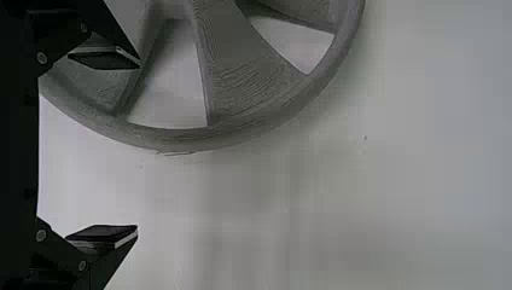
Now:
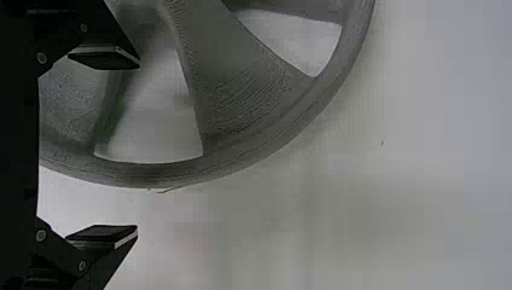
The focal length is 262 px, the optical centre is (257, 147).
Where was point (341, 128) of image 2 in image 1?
[328, 121]
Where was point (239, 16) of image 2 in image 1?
[252, 20]
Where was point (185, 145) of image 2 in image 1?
[193, 121]
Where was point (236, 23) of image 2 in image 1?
[248, 25]
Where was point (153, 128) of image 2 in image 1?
[168, 105]
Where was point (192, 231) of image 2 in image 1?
[190, 196]
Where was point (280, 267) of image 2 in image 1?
[264, 237]
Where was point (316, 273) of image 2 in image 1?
[296, 247]
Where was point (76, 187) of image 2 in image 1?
[97, 148]
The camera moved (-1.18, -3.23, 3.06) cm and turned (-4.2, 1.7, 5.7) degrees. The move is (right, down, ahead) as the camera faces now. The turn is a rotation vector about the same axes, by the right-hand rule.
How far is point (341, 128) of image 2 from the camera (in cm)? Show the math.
Match in image 1: (328, 121)
Lens distortion: small
Corrected for the turn = (328, 121) rotated by (4.2, -1.7, -5.7) degrees = (317, 95)
Disparity in y = 95 - 128 = -33 px
Pixels from centre = 95 - 147 = -52 px
Depth = (focal length * move down - pixels from centre * move ahead) / disparity = (262 * (-3.23) - (-52) * 3.06) / (-33) = (-846.26 - (-159.12)) / (-33) = -687.14 / (-33) = 20.8 cm
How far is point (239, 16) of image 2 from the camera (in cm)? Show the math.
Match in image 1: (252, 20)
Lens distortion: small
Corrected for the turn = (252, 20) rotated by (4.2, -1.7, -5.7) degrees = (230, -3)
Disparity in y = -3 - 16 = -19 px
Pixels from centre = -3 - 147 = -150 px
Depth = (focal length * move down - pixels from centre * move ahead) / disparity = (262 * (-3.23) - (-150) * 3.06) / (-19) = (-846.26 - (-459)) / (-19) = -387.26 / (-19) = 20.4 cm
